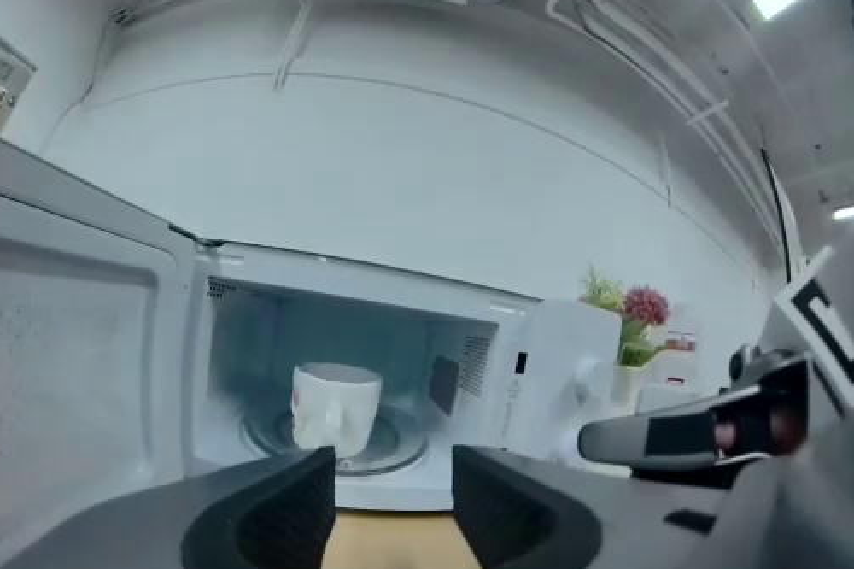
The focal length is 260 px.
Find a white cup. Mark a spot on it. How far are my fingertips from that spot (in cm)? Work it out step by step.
Where the fingertips would meet: at (411, 440), depth ≈ 11.0 cm
White cup: at (335, 404), depth ≈ 24.3 cm
Ahead = object depth - fingertip depth = 24.3 - 11.0 = 13.3 cm
Right of the fingertips ≈ -6.5 cm
Down from the fingertips ≈ 2.8 cm
Straight-line distance = √(ahead² + right² + down²) = √(13.3² + (-6.5)² + 2.8²) = 15.1 cm
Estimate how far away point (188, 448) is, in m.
0.20
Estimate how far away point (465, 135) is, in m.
1.10
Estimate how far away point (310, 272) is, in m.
0.22
